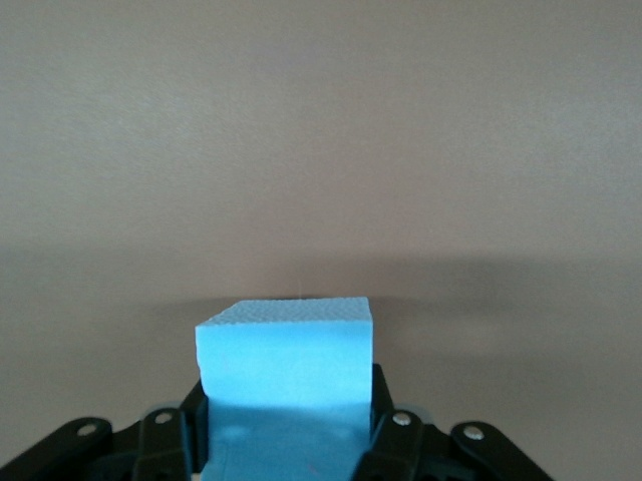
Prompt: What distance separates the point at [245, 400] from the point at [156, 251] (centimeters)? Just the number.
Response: 11.2

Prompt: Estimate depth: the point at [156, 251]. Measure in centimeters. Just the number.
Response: 20.6

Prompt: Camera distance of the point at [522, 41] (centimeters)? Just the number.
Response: 19.6

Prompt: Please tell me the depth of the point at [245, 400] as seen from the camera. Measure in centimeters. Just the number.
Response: 12.6

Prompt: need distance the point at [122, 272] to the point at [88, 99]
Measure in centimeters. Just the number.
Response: 9.1

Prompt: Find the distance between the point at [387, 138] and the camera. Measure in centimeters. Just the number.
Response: 20.1

